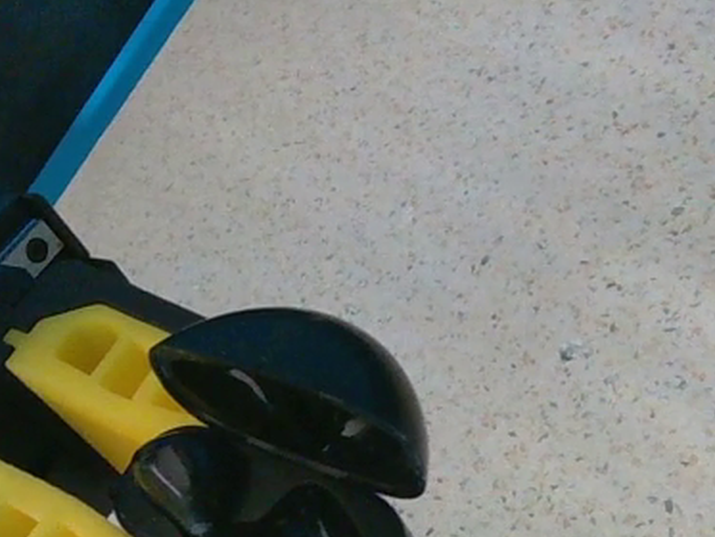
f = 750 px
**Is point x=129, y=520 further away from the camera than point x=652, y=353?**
No.

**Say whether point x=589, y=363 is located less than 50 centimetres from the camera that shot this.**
Yes.

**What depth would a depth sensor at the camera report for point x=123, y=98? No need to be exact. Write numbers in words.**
Sixty-six centimetres.

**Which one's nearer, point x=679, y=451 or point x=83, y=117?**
Point x=679, y=451.

